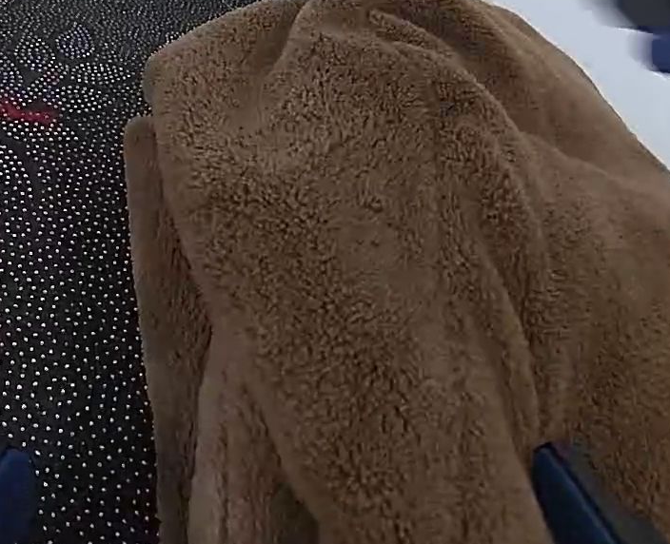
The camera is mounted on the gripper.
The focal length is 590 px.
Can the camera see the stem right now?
No.

need distance the spot at pixel (339, 480) to the brown fleece garment at (410, 315)
1.2 inches.

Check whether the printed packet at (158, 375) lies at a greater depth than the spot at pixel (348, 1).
Not in this picture.

The spot at pixel (178, 106) is how far from the camera?
4.8 inches.

Find the real distance, not the image one, between the spot at pixel (603, 320) and the spot at pixel (321, 427).
2.8 inches.

